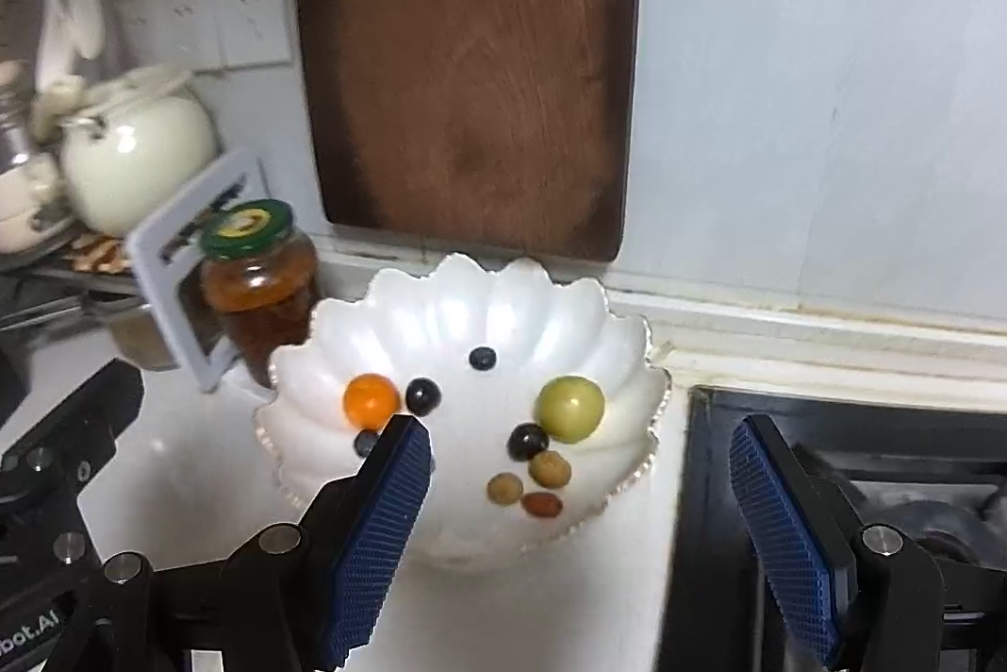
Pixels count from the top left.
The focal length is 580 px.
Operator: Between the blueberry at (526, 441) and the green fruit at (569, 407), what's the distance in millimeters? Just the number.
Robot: 37
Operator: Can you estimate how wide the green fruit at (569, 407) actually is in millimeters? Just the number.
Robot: 45
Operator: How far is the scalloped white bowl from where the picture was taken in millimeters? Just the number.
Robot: 472
